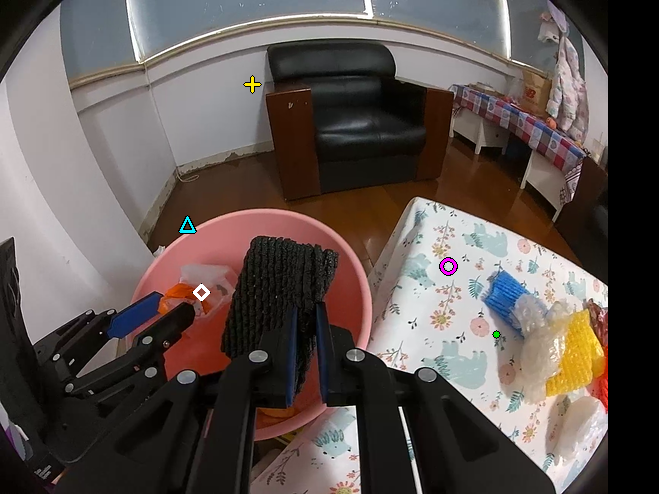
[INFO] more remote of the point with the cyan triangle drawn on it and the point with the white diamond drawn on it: point with the cyan triangle drawn on it
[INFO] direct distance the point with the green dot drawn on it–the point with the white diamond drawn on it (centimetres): 26.9
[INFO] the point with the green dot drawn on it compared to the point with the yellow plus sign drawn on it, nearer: point with the green dot drawn on it
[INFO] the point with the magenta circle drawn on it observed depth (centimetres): 21.6
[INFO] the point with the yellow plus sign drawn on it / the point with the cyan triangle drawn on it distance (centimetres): 102.7
